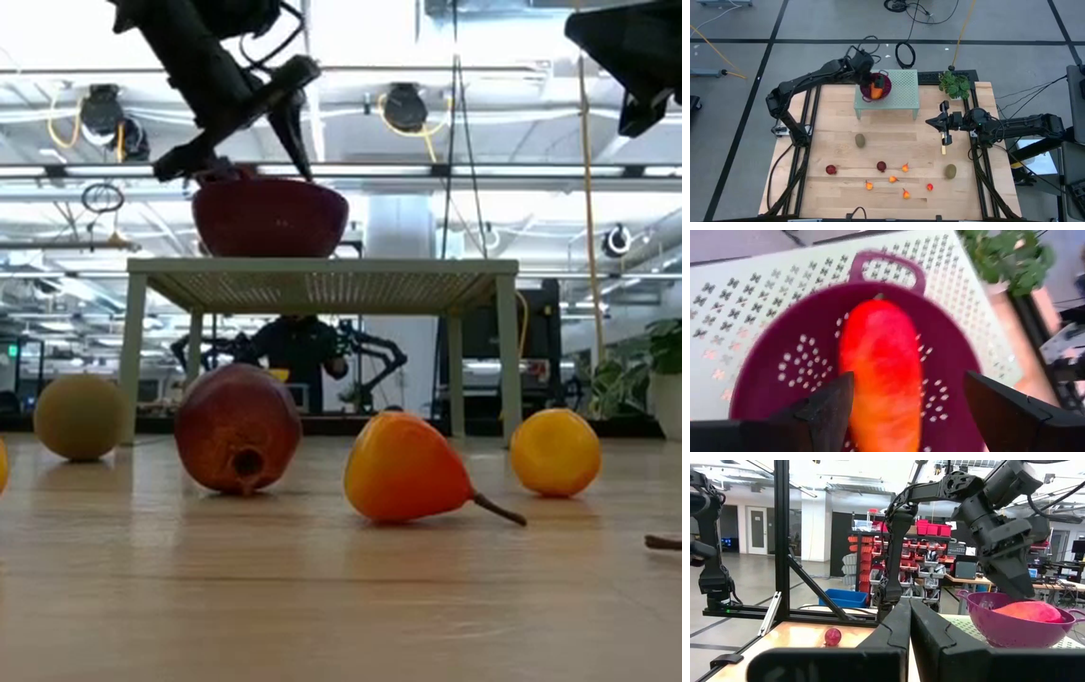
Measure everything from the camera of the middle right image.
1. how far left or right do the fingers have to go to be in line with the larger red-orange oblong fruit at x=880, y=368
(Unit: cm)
Left: 1.5 centimeters.
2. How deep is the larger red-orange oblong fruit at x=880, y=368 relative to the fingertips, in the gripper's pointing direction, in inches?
0.4 inches.
